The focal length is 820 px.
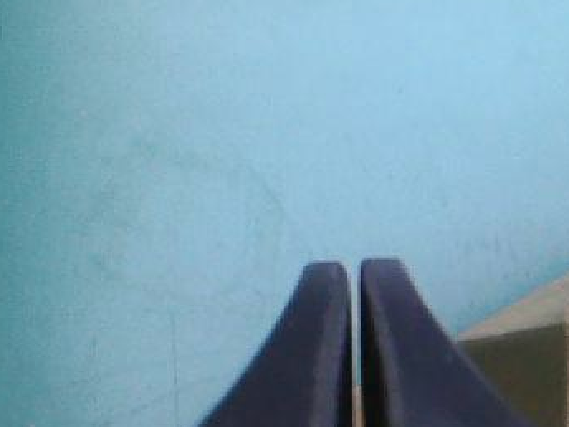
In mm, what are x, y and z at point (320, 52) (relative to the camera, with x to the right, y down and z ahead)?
(20, -94, 468)

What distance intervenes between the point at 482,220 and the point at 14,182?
0.805ft

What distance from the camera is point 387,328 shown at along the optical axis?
0.10 meters

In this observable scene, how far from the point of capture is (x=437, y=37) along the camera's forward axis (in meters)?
0.50

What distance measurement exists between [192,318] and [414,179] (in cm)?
14.5

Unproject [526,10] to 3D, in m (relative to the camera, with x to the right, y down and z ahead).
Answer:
(0.161, -0.134, 0.525)

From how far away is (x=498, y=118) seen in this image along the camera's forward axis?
486 mm

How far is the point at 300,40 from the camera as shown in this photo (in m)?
0.47

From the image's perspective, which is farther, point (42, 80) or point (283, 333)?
point (42, 80)

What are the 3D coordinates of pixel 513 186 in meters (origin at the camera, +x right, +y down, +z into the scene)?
(0.134, -0.015, 0.472)

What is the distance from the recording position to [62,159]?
0.40 m

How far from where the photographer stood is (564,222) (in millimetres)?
472

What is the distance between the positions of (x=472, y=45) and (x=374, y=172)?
119 millimetres

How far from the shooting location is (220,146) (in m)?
0.43

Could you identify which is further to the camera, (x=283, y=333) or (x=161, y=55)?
(x=161, y=55)

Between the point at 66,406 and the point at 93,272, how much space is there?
0.06 m

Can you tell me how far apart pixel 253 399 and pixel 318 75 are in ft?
1.28

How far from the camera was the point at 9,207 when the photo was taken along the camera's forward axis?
1.277 feet

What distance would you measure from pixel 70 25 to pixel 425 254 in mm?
223

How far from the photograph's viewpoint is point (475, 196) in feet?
1.52

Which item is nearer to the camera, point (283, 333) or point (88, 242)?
point (283, 333)
